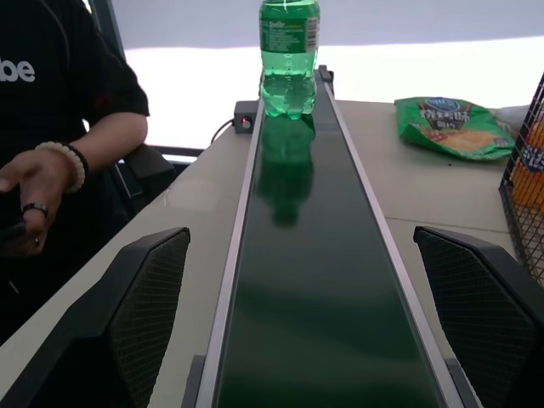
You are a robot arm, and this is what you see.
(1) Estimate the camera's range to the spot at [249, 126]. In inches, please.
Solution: Its depth is about 20.0 inches.
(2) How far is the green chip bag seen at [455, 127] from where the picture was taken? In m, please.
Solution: It's roughly 0.471 meters from the lens.
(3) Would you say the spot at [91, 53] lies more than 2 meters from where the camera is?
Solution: no
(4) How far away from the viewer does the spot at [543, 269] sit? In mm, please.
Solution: 263 millimeters.
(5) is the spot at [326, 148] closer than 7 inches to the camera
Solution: no
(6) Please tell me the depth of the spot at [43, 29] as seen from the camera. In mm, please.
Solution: The spot at [43, 29] sits about 579 millimeters away.
